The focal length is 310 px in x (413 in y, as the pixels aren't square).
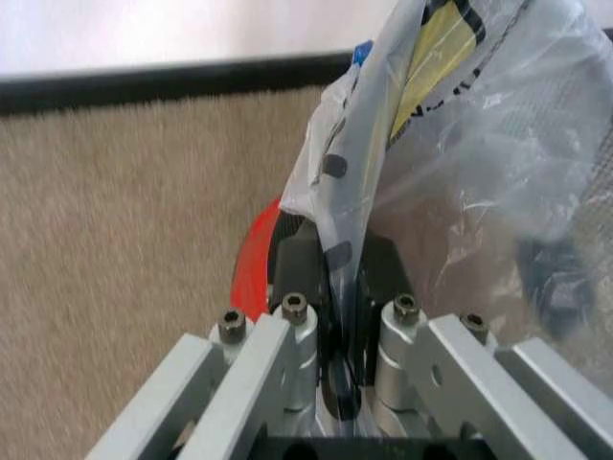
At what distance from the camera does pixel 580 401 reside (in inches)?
2.49

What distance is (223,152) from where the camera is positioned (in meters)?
0.438

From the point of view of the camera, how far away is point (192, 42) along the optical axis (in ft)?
1.232

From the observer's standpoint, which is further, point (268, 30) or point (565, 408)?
point (268, 30)

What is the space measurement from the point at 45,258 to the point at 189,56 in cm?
25.1

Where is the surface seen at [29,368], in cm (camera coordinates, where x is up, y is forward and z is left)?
(-11.2, 34.1, 30.4)

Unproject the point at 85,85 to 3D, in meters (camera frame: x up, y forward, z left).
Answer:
(0.140, 0.392, 0.278)

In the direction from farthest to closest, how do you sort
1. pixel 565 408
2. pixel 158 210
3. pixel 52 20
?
pixel 158 210 → pixel 52 20 → pixel 565 408

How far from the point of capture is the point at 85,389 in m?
0.347

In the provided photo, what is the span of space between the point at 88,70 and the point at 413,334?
447mm

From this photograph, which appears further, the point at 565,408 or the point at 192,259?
the point at 192,259

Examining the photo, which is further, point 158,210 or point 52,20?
point 158,210

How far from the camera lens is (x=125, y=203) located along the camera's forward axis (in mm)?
399

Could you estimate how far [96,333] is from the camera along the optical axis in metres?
0.360

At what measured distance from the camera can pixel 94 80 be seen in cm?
38.9

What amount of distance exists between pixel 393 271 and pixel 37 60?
0.448m

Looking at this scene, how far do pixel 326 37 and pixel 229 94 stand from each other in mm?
150

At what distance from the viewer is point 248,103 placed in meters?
0.457

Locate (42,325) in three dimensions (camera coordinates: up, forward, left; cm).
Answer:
(-7.9, 35.2, 29.9)

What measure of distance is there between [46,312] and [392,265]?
0.416 meters

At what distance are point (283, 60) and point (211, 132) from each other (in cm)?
12.7

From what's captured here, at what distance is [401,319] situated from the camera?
0.287ft

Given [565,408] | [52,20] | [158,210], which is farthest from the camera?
[158,210]
